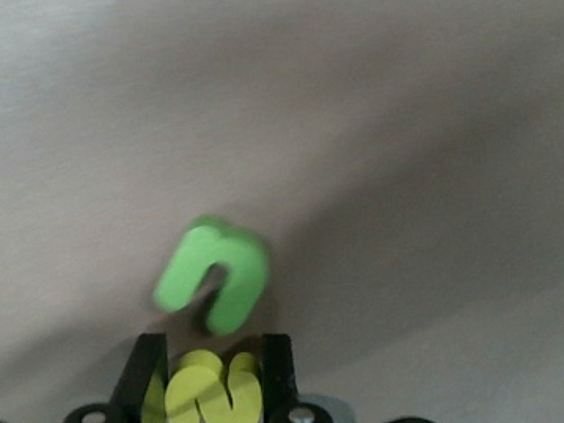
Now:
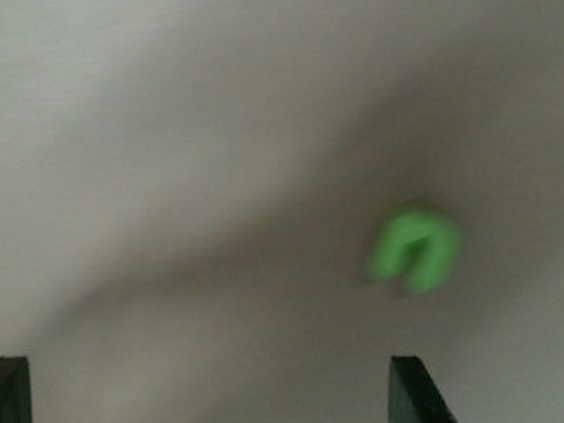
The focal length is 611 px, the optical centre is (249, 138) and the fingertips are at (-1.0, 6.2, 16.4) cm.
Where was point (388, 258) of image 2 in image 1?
[179, 281]
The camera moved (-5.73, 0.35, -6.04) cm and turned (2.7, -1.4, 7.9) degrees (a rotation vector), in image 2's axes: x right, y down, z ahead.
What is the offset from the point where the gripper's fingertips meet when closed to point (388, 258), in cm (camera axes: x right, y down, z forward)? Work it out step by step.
Match in image 1: (179, 281)
Lens distortion: small
Corrected for the turn = (179, 281) rotated by (-2.7, 1.4, -7.9) degrees = (216, 319)
Parallax in x = 216 - 388 = -172 px
Pixels from centre = 216 - 249 = -33 px
Depth = (focal length * move right - pixels from centre * move ahead) / parallax = (611 * (-5.73) - (-33) * (-6.04)) / (-172) = (-3501.03 - 199.32) / (-172) = -3700.35 / (-172) = 21.5 cm
Right of the camera = (x - centre x) * depth / focal length = (388 - 249) * 21.5 / 611 = 4.9 cm
Down from the camera = (y - centre y) * depth / focal length = (258 - 138) * 21.5 / 611 = 4.2 cm
From the fingertips = (right, down, depth) - fingertips = (4.9, 4.2, 21.5) - (-1.0, 6.2, 16.4) = (5.9, -2.0, 5.1) cm
Would closing now pinch that exact spot? no
